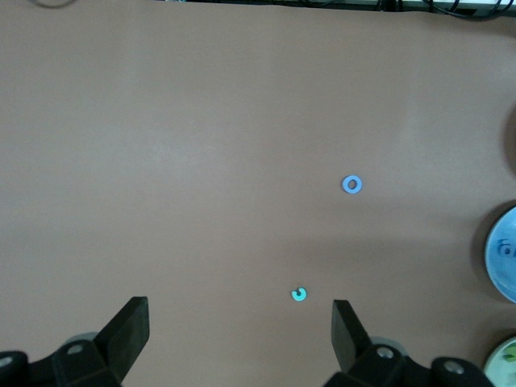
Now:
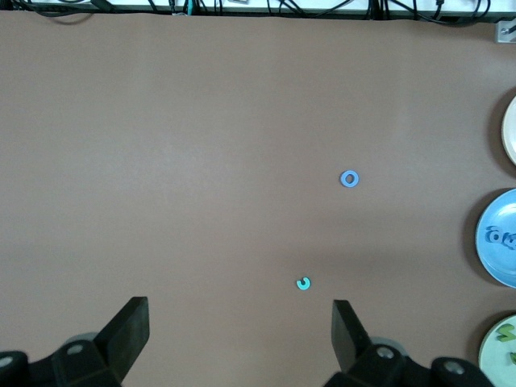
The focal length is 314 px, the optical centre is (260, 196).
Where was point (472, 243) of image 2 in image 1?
[481, 256]
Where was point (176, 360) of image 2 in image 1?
[163, 370]
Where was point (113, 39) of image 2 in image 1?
[100, 25]
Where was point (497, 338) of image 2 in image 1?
[503, 357]
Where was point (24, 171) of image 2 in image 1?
[4, 166]
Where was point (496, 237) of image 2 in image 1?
[507, 251]
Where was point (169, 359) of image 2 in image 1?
[156, 369]
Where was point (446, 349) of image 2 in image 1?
hidden
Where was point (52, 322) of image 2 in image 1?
[33, 327]
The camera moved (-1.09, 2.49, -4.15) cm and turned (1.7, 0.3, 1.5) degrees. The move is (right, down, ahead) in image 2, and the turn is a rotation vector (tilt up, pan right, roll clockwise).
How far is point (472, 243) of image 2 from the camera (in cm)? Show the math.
Same point in image 1: (481, 256)
Lens distortion: small
Without the rotation = (481, 256) rotated by (-1.7, -0.3, -1.5) degrees = (481, 260)
Disparity in y = 260 - 243 = 17 px
Pixels from centre = 260 - 196 = 64 px
Depth = (focal length * move down - pixels from centre * move ahead) / disparity = (314 * 2.49 - 64 * (-4.15)) / 17 = (781.86 - (-265.6)) / 17 = 1047.46 / 17 = 61.6 cm
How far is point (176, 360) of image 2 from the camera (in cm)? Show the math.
Same point in image 1: (163, 370)
Lens distortion: small
Without the rotation = (163, 370) rotated by (-1.7, -0.3, -1.5) degrees = (164, 385)
Disparity in y = 385 - 360 = 25 px
Pixels from centre = 385 - 196 = 189 px
Depth = (focal length * move down - pixels from centre * move ahead) / disparity = (314 * 2.49 - 189 * (-4.15)) / 25 = (781.86 - (-784.35)) / 25 = 1566.21 / 25 = 62.6 cm
